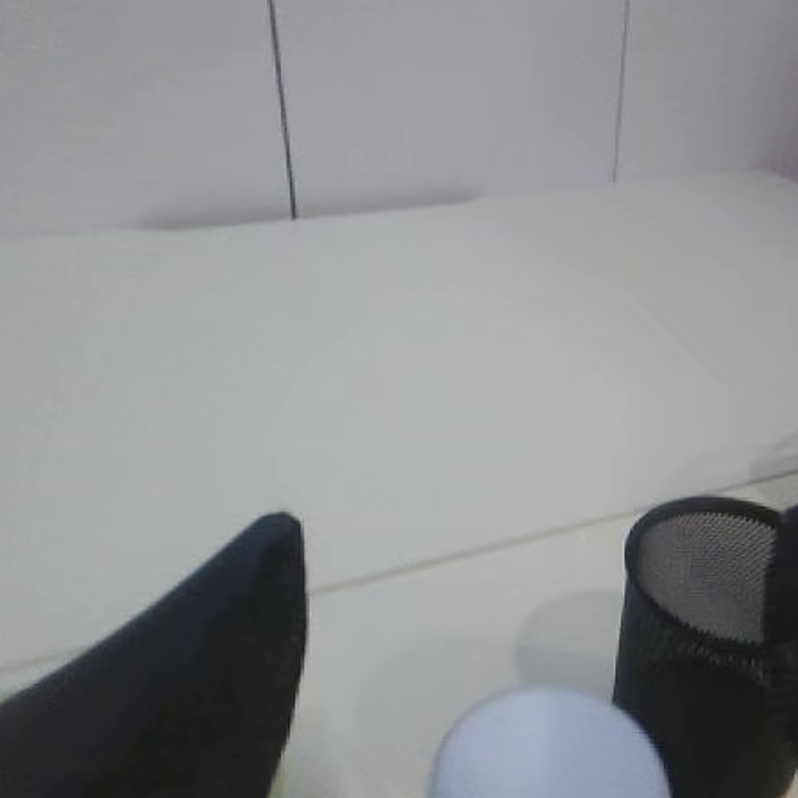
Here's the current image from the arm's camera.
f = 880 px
In my own camera frame, to point at the bottle cap at [544, 763] I have to go down.
